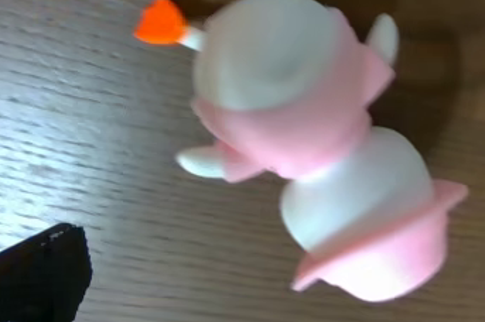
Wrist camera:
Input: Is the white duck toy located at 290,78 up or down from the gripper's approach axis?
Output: up
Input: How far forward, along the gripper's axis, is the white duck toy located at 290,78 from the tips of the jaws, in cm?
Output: 4.2
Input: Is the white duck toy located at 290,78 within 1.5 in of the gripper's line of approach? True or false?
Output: True
